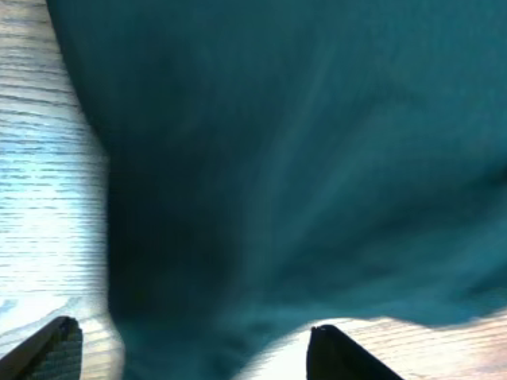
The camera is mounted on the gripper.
The gripper is lined up with the black garment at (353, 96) once it moves 0.064 m right and 0.027 m up.
In the gripper's forward direction, the gap from the tips to the black garment measures 0.104 m.
